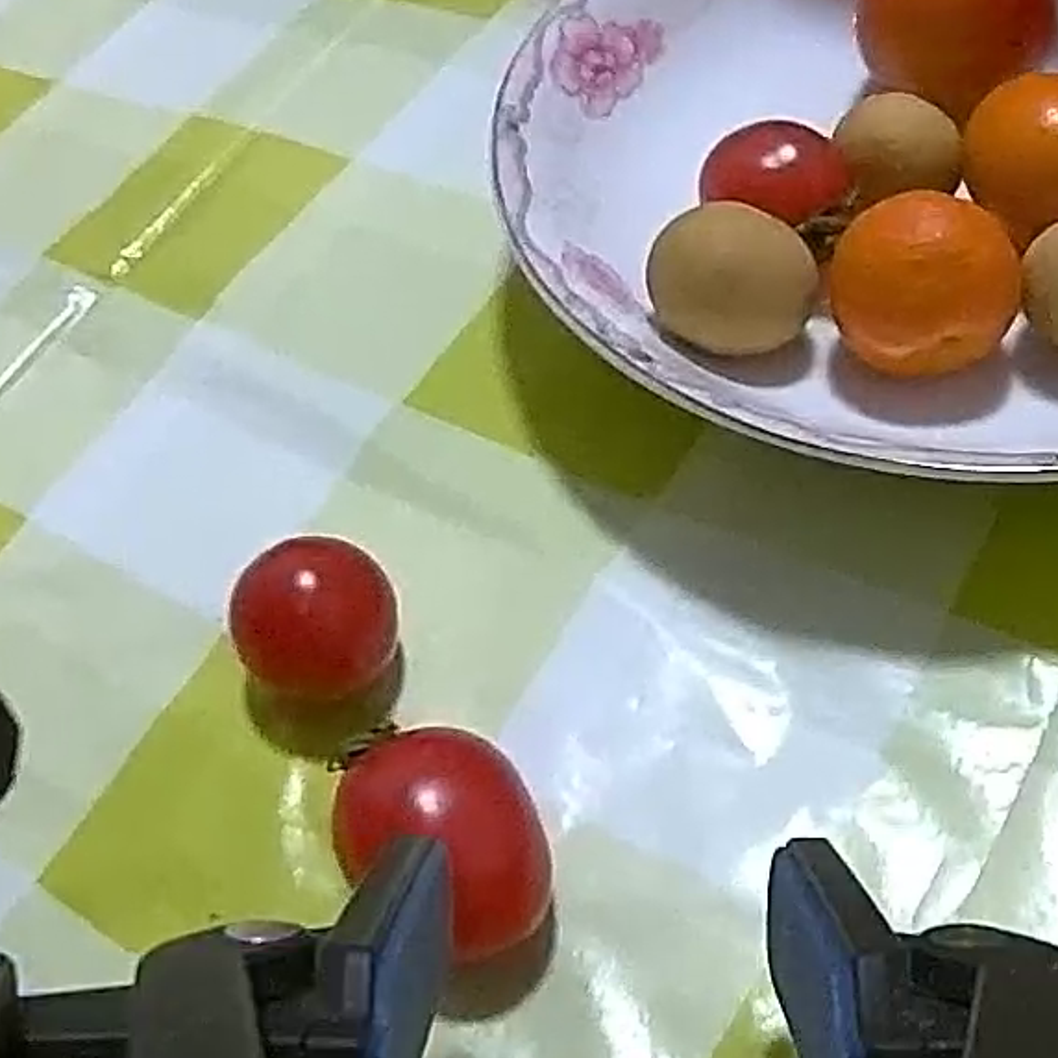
**Question:** I'd like to know the width of the orange fruit at pixel (927, 280). Answer in millimetres. Reply in plain English.
**Answer:** In reality, the orange fruit at pixel (927, 280) is 33 millimetres wide.

**Question:** What's the camera depth reading for the smaller round tomato at pixel (774, 163)? Answer in millimetres. Reply in plain English.
**Answer:** Seen from the camera, the smaller round tomato at pixel (774, 163) lies at a depth of 246 millimetres.

